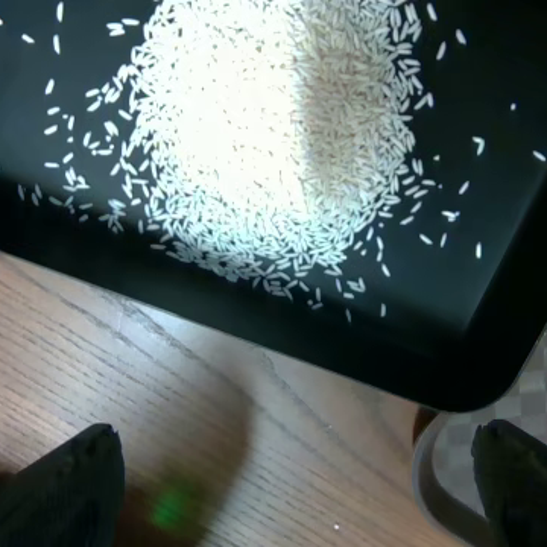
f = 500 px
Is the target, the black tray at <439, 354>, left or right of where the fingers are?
Should be right.
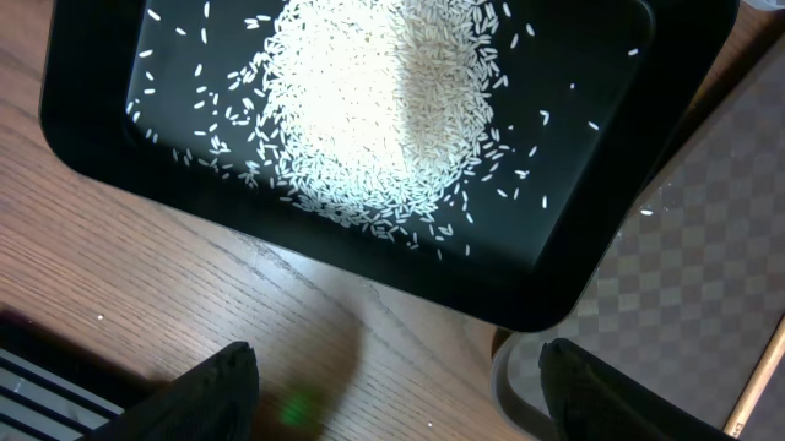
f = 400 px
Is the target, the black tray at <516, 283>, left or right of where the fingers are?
Should be right.
